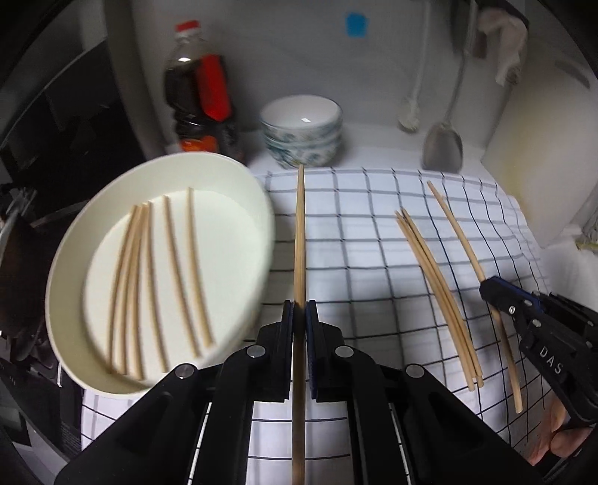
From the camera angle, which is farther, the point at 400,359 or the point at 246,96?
the point at 246,96

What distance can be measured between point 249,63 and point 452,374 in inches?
19.70

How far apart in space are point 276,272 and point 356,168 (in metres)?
0.198

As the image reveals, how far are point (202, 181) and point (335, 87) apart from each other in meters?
0.268

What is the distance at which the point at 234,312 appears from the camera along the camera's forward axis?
7.77 inches

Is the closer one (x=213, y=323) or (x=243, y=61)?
(x=213, y=323)

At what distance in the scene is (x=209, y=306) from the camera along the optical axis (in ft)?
0.655

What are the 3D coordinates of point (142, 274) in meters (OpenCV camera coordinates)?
(-0.179, 0.028, 0.217)

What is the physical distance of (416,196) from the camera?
1.009 feet

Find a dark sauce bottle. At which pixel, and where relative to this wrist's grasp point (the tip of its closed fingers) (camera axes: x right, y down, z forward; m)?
[198,97], offset (-0.134, -0.238, 0.105)

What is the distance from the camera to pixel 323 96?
32.9 cm

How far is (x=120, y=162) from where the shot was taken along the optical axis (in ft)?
0.958

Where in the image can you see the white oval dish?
(262,269)

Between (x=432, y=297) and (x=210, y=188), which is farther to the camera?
(x=210, y=188)

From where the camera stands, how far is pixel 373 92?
32.1 centimetres

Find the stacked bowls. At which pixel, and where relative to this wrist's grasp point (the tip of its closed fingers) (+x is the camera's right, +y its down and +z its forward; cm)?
(303, 131), offset (0.5, -18.5, 13.3)

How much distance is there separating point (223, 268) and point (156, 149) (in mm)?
300

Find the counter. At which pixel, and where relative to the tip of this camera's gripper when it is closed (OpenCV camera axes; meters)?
(381,157), offset (0.155, -0.208, 0.256)

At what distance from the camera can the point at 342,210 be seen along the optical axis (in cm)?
29.6

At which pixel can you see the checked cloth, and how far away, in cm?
[374, 261], 25.5 cm

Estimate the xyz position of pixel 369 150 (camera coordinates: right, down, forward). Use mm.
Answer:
(133, -188, 396)

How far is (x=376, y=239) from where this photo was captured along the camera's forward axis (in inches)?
10.74
